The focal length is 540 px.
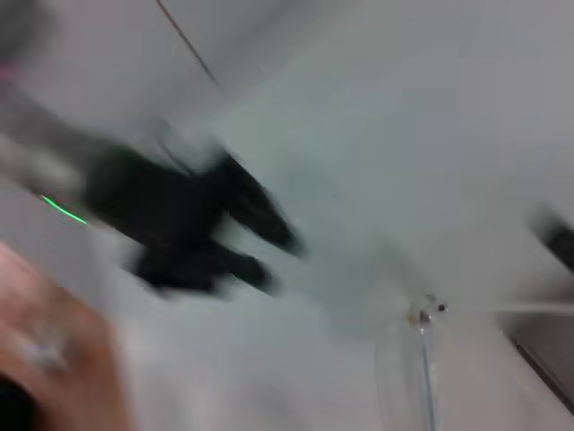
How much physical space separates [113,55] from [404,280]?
0.42m

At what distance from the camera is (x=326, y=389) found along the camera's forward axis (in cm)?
41.9

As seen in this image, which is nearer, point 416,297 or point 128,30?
point 416,297

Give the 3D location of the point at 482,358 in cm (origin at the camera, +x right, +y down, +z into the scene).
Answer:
(13.1, 9.7, 37.7)

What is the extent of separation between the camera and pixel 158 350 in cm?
54.2

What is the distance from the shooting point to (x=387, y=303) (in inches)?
17.48

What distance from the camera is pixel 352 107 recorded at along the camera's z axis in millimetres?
644

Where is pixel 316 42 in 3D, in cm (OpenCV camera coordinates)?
(2.9, -22.0, 68.8)

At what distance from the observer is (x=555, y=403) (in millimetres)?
336

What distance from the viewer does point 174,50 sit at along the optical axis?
2.107ft

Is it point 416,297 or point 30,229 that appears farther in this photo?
point 30,229

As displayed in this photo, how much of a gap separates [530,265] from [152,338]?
1.195ft

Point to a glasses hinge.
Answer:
(421, 313)

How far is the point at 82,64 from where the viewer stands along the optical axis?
622 mm

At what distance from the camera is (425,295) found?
429mm

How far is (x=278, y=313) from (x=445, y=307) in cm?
15.5

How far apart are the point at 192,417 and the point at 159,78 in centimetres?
39.4

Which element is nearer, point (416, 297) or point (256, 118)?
point (416, 297)

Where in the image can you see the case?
(561,243)
